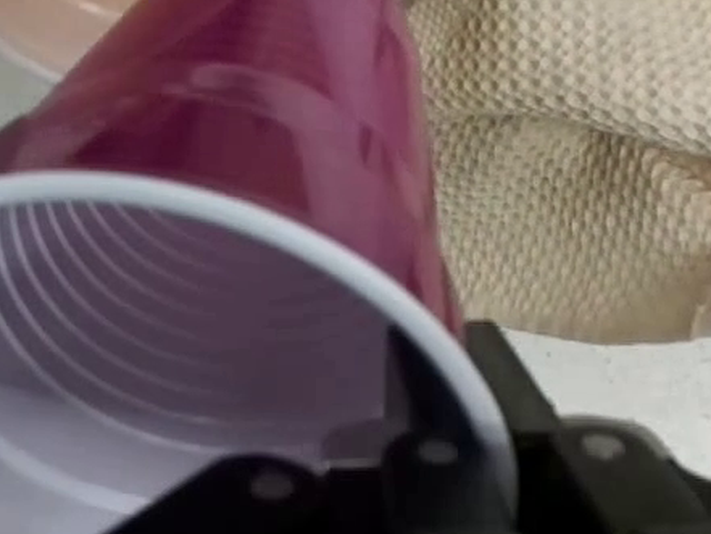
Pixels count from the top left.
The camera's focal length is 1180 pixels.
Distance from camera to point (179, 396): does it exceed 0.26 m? No.
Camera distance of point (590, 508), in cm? 12.0
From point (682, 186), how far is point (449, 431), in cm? 25.3
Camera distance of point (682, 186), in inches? 14.5
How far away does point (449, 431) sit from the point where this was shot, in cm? 13.5
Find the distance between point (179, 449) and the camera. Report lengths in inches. 7.6
